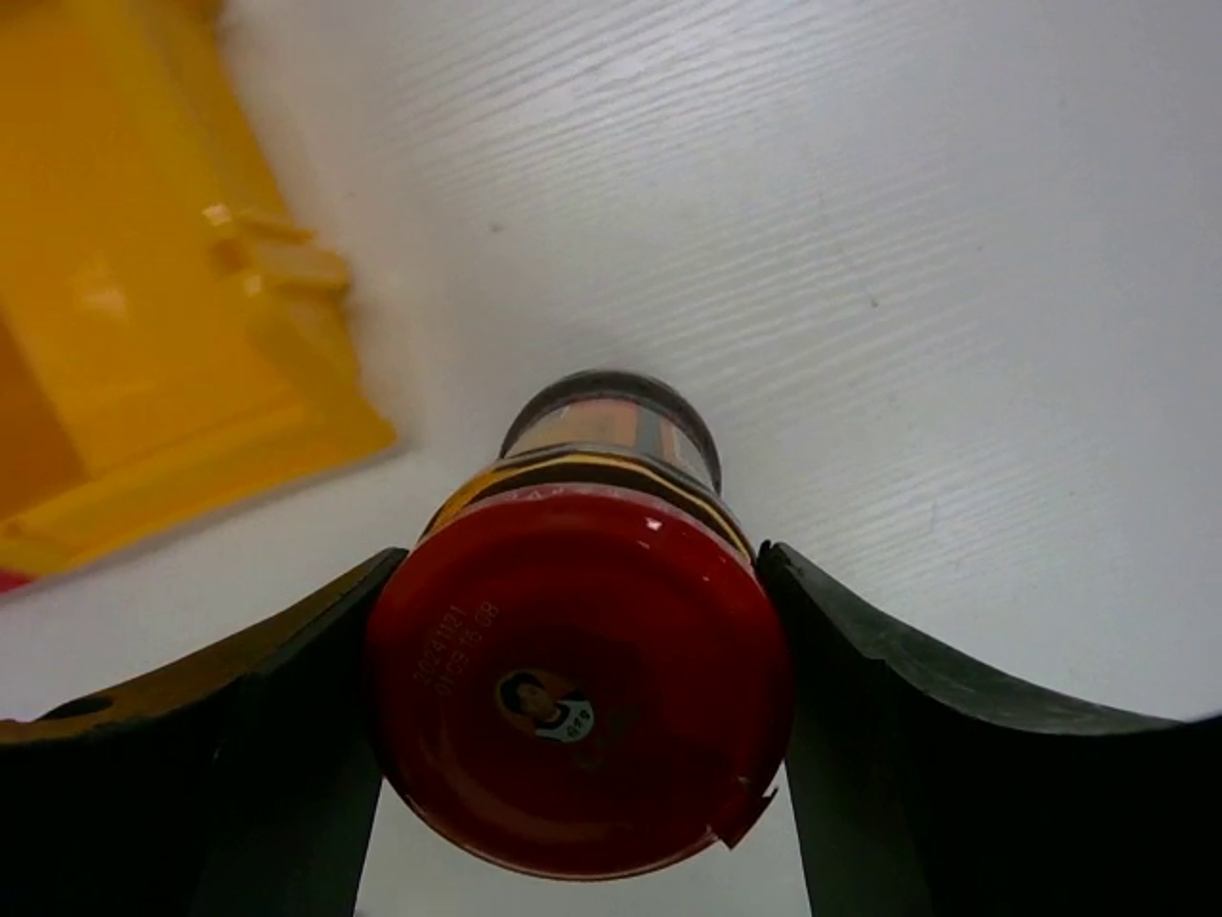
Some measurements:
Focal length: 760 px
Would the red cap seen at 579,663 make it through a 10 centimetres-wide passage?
Yes
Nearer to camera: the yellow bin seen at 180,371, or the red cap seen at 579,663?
The red cap
